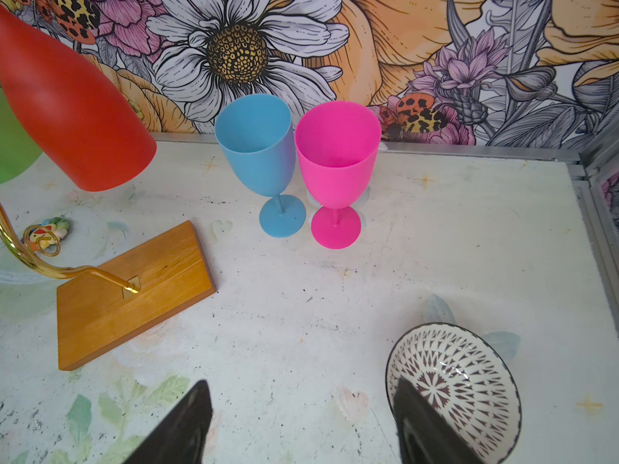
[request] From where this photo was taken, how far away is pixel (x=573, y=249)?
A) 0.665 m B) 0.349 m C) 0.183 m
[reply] B
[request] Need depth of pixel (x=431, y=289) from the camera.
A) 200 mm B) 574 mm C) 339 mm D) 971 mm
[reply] C
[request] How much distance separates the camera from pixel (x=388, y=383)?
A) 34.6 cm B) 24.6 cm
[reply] B
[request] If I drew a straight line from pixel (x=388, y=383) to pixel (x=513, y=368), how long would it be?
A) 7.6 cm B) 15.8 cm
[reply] B
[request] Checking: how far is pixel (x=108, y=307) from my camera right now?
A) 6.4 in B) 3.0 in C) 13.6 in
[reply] C
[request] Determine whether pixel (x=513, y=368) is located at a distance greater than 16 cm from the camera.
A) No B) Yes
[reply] B
